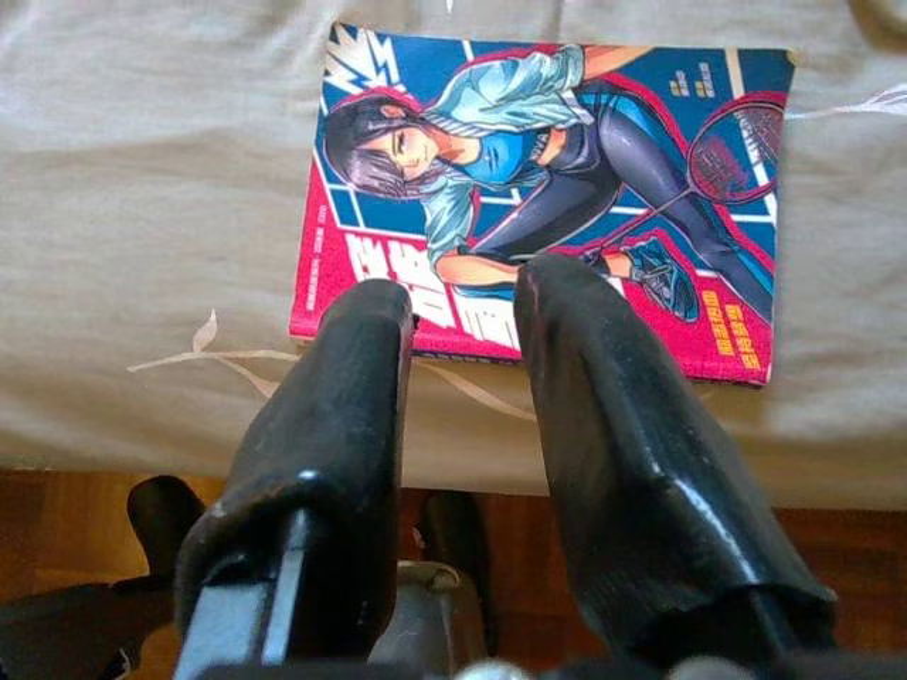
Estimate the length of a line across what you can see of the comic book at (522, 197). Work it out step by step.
Physical size ≈ 20.7 cm
Edge pixels: (309, 182), (777, 217)
Size in pixels = sqrt((777 - 309)^2 + (217 - 182)^2) = 469 px
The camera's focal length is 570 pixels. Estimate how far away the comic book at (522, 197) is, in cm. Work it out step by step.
Depth = focal length * physical size / size in pixels = 570 * 20.7 / 469 = 25.2 cm
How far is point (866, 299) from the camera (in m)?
0.24
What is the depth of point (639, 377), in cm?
6.3
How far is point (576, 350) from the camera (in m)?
0.07
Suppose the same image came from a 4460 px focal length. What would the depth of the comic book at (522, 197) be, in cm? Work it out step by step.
Depth = focal length * physical size / size in pixels = 4460 * 20.7 / 469 = 196.8 cm
